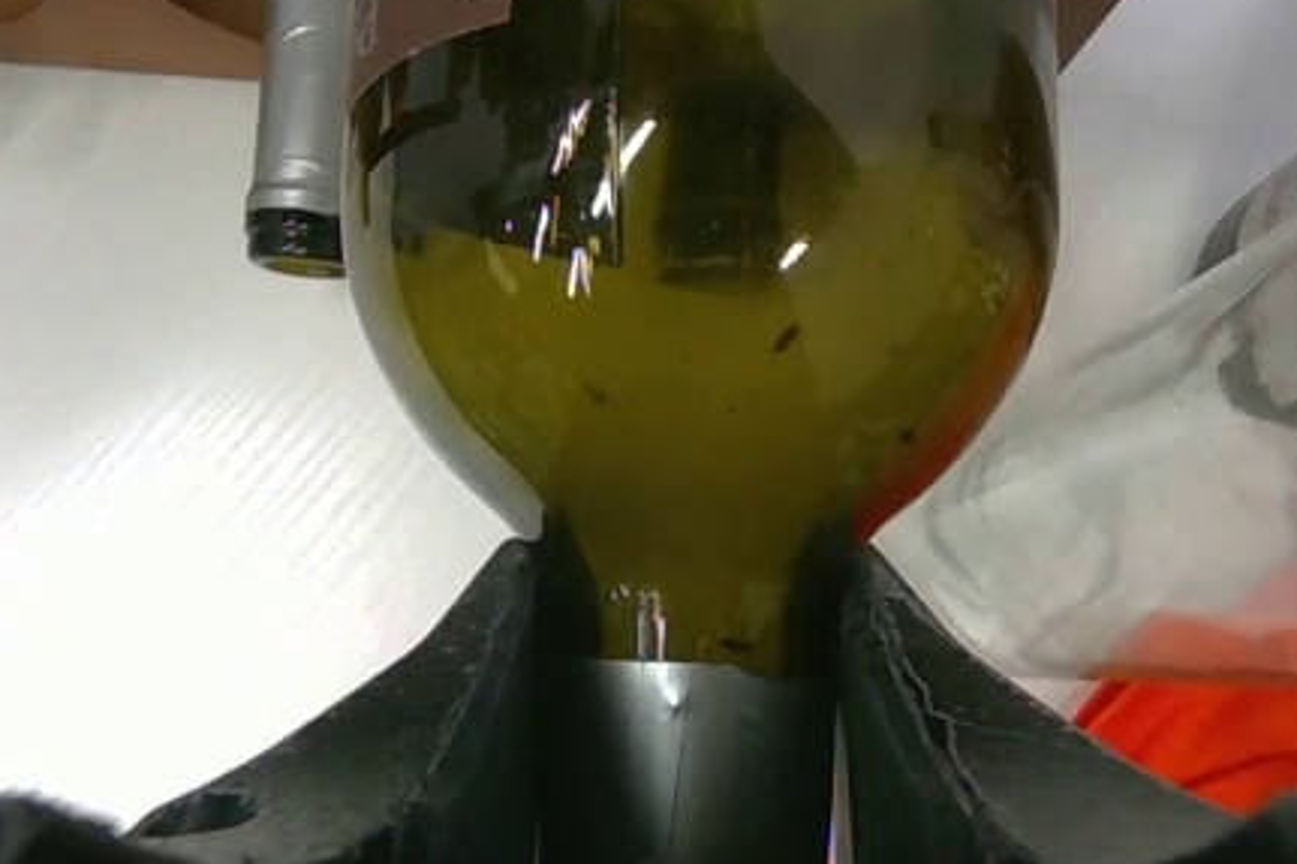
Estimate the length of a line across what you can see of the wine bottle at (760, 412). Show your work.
Real size: about 5.4 cm
Endpoints: (416, 412), (985, 412)
Size in pixels = 985 - 416 = 569 px
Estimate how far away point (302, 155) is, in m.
0.287
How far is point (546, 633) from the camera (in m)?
0.118
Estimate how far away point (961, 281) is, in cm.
11.7
